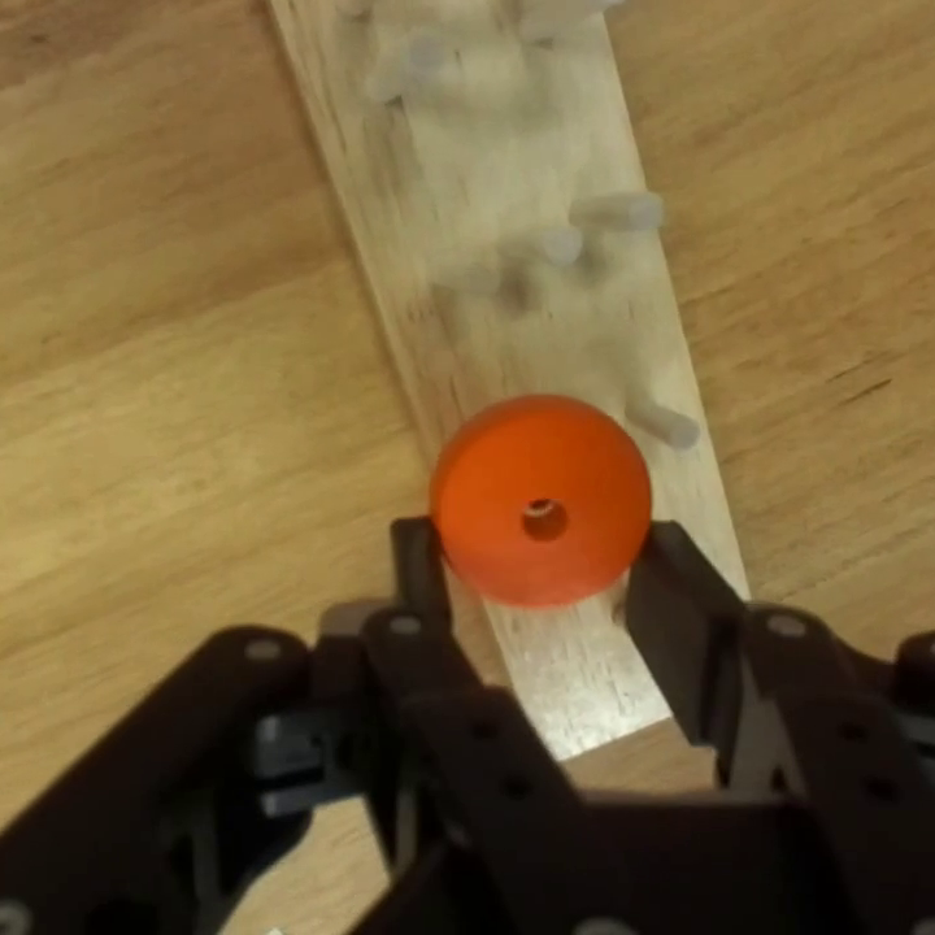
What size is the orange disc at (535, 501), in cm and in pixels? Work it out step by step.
Real size ≈ 3.7 cm
Endpoints: (431, 501), (651, 501)
Size in pixels = 651 − 431 = 220 px
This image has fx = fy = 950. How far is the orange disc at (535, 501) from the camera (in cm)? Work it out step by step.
Depth = focal length × real size ÷ size in pixels = 950 × 3.7 ÷ 220 = 16.0 cm
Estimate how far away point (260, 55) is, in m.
0.170
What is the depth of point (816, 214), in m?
0.191
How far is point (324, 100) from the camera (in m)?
0.163
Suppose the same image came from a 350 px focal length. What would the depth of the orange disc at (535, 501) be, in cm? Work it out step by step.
Depth = focal length × real size ÷ size in pixels = 350 × 3.7 ÷ 220 = 5.9 cm
